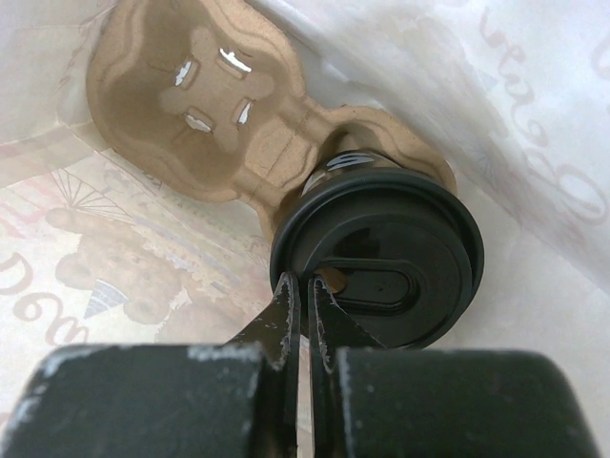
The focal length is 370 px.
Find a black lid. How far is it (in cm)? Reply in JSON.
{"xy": [401, 243], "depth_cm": 13.4}
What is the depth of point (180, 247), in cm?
18.8
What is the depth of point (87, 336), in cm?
12.4
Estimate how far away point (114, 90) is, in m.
0.190
